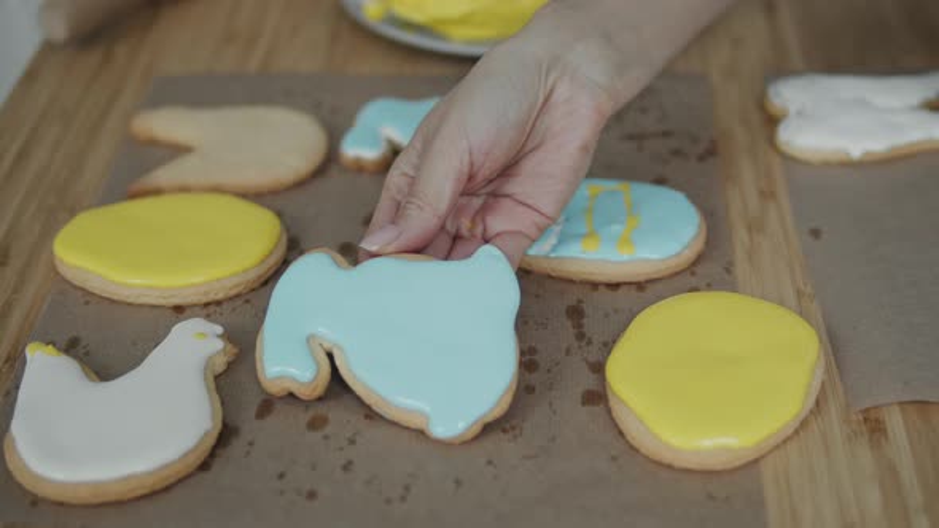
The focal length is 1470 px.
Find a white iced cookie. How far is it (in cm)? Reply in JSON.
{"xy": [118, 419], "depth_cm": 48.6}
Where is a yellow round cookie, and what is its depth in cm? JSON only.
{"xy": [169, 247], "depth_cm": 55.7}
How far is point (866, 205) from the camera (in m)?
0.59
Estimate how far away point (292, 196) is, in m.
0.61
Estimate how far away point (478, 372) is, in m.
0.49
